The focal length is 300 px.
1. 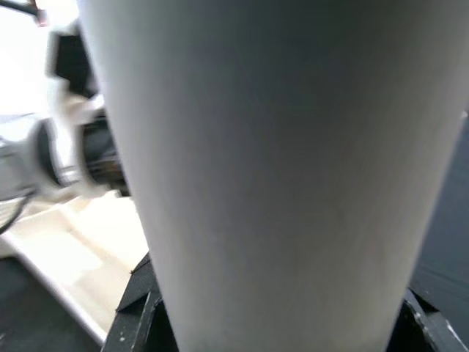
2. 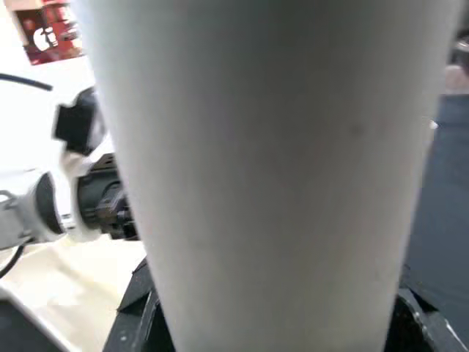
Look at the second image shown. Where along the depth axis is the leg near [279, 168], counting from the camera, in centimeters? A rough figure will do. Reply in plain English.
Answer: I'd say 4 centimetres.
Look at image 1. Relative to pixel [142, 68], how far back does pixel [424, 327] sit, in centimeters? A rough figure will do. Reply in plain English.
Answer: 2 centimetres more distance.
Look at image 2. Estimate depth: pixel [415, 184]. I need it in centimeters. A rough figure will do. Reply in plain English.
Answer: It's roughly 5 centimetres from the lens.
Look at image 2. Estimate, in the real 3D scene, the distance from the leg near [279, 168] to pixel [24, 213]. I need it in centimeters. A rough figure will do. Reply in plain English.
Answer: roughly 23 centimetres
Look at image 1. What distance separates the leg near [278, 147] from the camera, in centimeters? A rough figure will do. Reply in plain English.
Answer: The camera is 4 centimetres from the leg near [278, 147].
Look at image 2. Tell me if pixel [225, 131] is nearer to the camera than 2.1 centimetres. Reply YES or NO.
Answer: NO
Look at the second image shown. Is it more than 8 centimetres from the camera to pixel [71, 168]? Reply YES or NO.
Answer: YES
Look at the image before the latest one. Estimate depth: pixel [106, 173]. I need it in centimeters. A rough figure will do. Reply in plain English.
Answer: Estimated at 18 centimetres.
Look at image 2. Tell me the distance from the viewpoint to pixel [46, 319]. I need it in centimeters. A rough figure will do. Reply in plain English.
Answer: It's about 25 centimetres away.
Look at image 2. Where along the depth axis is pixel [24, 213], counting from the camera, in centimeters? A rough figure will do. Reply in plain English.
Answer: The depth is 21 centimetres.
